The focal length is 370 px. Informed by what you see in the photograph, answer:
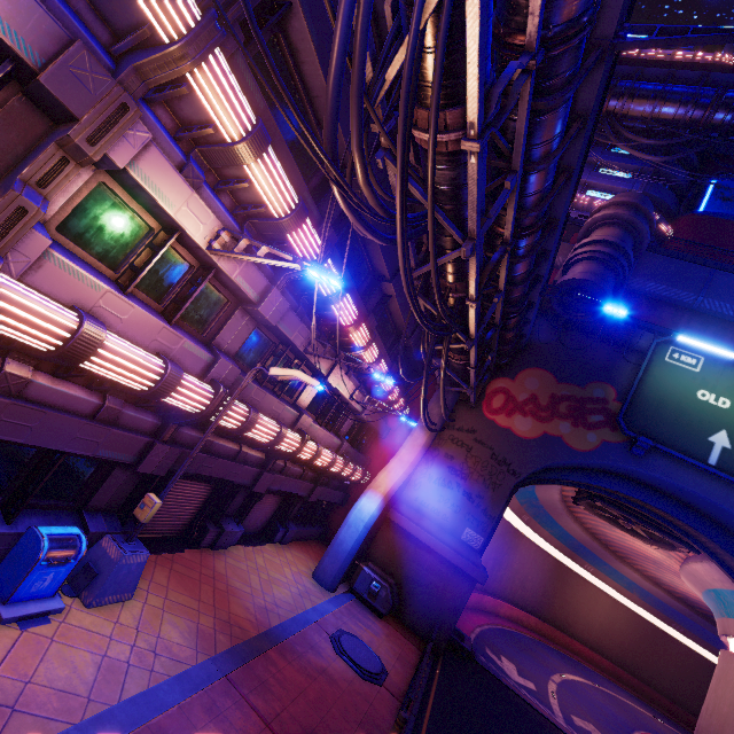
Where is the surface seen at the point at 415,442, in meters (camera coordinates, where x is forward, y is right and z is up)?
(18.70, 2.48, -3.83)

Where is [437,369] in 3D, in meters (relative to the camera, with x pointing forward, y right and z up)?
(17.95, 3.45, -0.14)

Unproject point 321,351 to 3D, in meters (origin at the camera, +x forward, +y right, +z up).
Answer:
(12.92, -1.60, 0.55)

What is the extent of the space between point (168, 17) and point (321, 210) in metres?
5.61

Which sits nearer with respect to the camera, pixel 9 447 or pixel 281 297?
pixel 9 447

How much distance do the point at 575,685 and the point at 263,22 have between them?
133ft

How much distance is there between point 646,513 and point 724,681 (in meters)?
11.1

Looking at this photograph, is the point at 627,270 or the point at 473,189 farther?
the point at 627,270

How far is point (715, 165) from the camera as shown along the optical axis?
3403cm

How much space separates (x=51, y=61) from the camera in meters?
4.61

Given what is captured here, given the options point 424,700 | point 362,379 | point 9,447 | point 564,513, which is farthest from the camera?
point 564,513

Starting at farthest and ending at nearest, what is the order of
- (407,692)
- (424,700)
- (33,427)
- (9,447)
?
(424,700)
(407,692)
(9,447)
(33,427)

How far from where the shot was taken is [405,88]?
5.07 meters

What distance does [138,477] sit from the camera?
30.2 feet

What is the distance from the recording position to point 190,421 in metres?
8.98

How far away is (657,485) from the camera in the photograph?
1812 cm

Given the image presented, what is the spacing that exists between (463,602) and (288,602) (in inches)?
345

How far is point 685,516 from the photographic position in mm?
18219

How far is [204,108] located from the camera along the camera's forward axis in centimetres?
621

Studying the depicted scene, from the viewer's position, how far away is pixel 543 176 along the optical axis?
9.49 metres

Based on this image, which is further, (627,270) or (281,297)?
(627,270)

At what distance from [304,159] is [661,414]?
749 inches

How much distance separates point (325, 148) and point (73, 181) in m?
4.08
